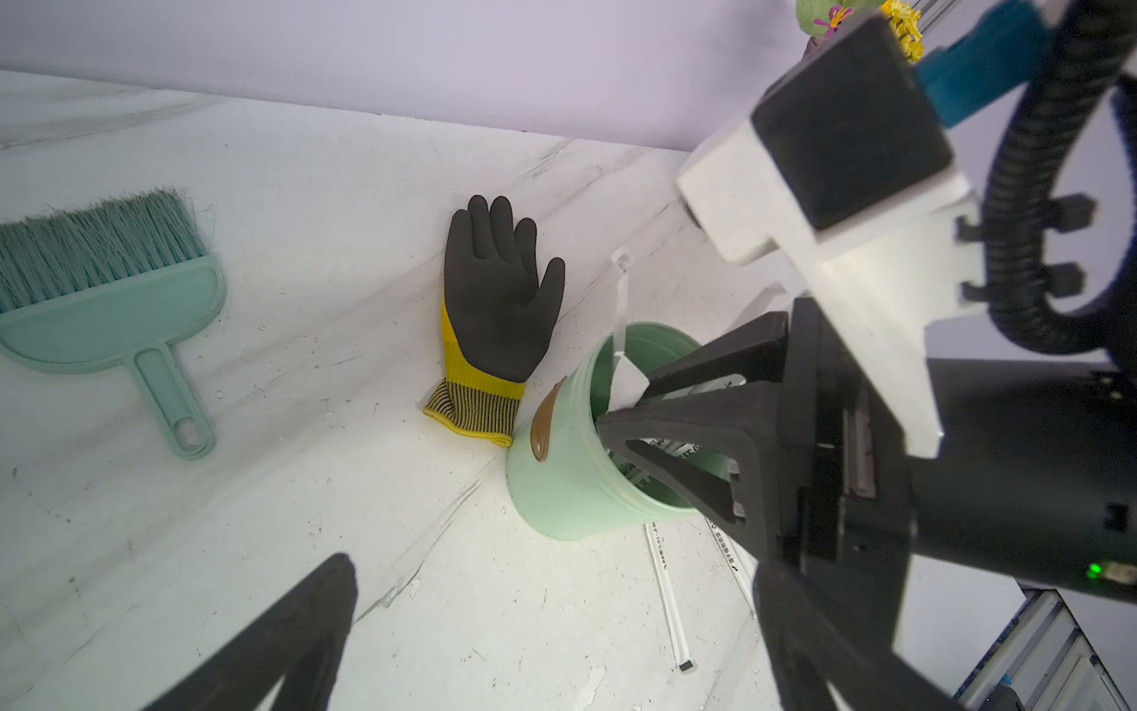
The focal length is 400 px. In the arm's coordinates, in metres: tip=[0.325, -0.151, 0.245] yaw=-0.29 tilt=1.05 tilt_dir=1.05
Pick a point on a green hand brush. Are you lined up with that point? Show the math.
Green hand brush: at (104, 295)
Going straight down, the gripper lands at: (438, 594)
Offset right in the picture: about -0.245 m
Offset up in the picture: about 0.161 m
Picture right, in the arm's axes = (cos(yaw), sin(yaw)) = (cos(-0.29), sin(-0.29)) = (0.958, -0.286)
Picture up, in the arm's axes = (-sin(yaw), cos(yaw)) = (0.286, 0.958)
Move = offset right * picture right + offset up * picture up = -0.245 * (0.958, -0.286) + 0.161 * (0.286, 0.958) = (-0.189, 0.224) m
Goal = tip + move = (0.325, -0.151) + (-0.189, 0.224) = (0.136, 0.073) m
Distance to move = sqrt((-0.189)^2 + 0.224^2) = 0.293 m
Lined up (within 0.02 m)? 0.293 >= 0.02, so no
